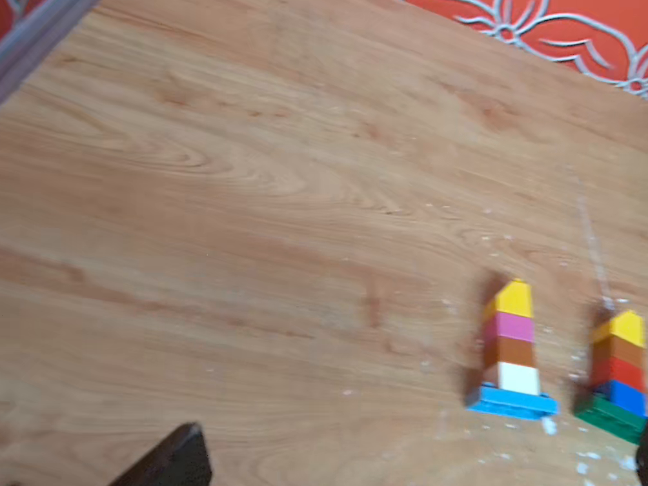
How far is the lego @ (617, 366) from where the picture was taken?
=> 12.9 inches.
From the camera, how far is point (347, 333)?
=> 13.7 inches.
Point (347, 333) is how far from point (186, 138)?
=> 8.4 inches.
